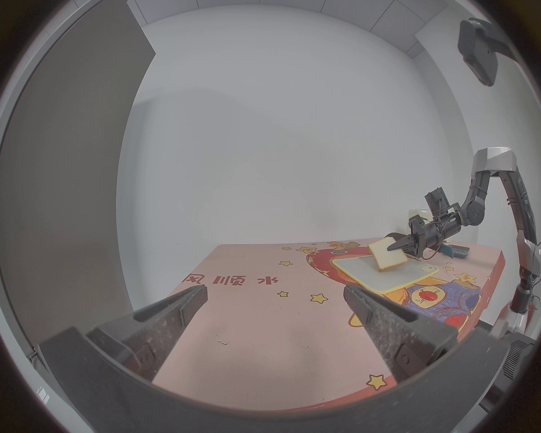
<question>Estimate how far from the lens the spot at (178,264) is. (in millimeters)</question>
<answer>It's roughly 586 millimetres from the lens.</answer>
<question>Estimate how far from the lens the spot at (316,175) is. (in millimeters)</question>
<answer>It's roughly 645 millimetres from the lens.</answer>
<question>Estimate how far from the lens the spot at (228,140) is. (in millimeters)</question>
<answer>It's roughly 596 millimetres from the lens.</answer>
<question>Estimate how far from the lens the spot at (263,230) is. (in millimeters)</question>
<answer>It's roughly 626 millimetres from the lens.</answer>
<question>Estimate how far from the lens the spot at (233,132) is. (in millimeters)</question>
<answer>It's roughly 597 millimetres from the lens.</answer>
